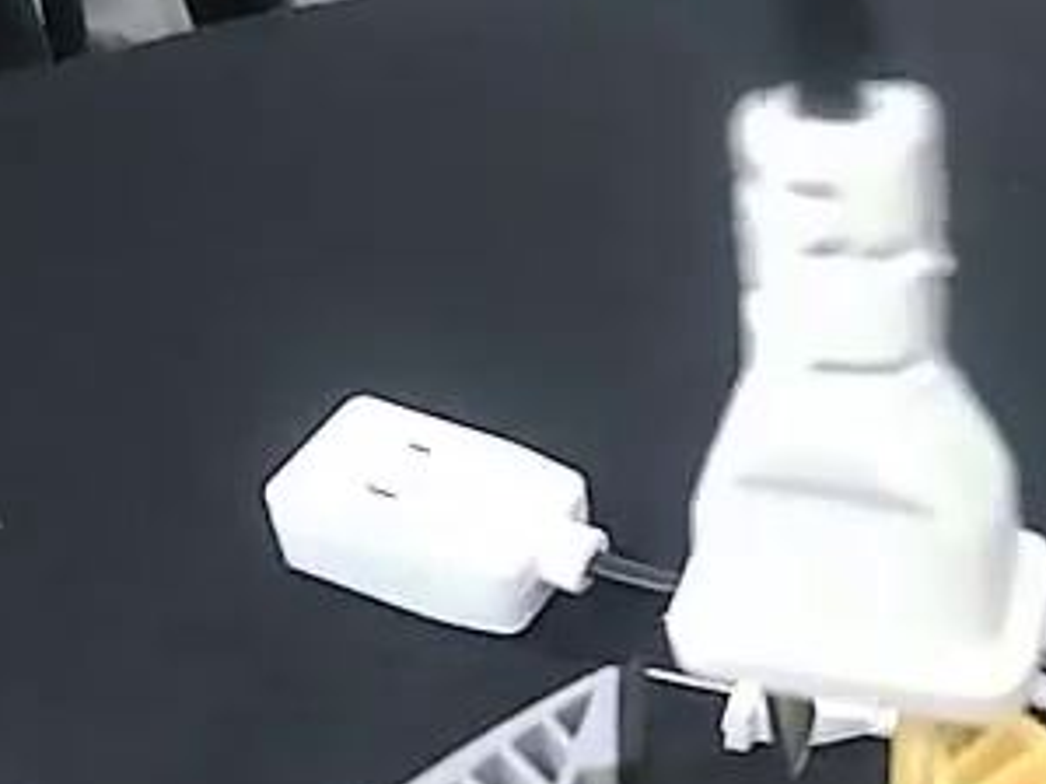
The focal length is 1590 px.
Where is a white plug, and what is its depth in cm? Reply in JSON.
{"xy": [411, 512], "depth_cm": 26.3}
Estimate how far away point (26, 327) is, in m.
0.327
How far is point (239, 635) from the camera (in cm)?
26.7
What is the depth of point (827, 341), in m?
0.091
